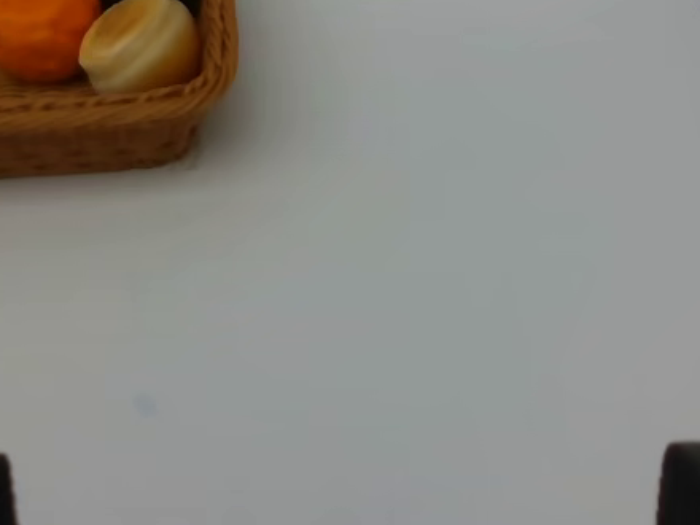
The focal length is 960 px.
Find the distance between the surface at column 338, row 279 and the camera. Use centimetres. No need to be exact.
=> 47 cm from the camera.
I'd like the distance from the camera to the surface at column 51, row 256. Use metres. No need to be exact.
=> Somewhere near 0.49 m.
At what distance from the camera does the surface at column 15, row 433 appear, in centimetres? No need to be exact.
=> Roughly 42 cm from the viewpoint.
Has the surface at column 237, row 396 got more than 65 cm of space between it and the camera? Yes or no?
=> no
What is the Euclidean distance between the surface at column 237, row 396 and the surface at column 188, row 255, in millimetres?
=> roughly 91 mm
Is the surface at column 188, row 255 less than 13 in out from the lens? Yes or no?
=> no
